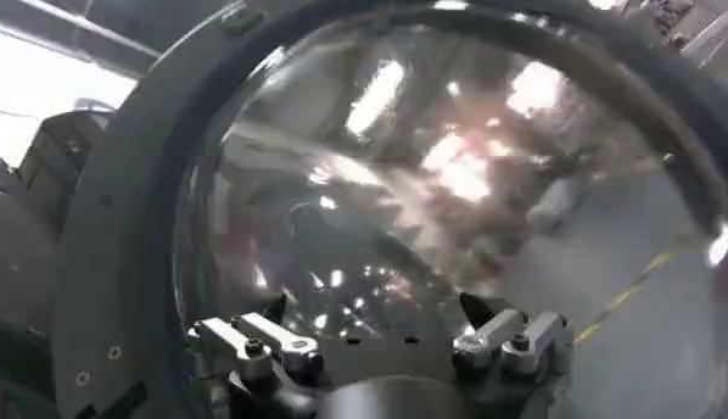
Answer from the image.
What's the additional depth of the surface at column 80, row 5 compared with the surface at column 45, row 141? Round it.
7 ft

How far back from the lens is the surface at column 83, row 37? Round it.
9 ft

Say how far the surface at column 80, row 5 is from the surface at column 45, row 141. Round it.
10 ft

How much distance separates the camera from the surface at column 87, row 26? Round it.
9 ft

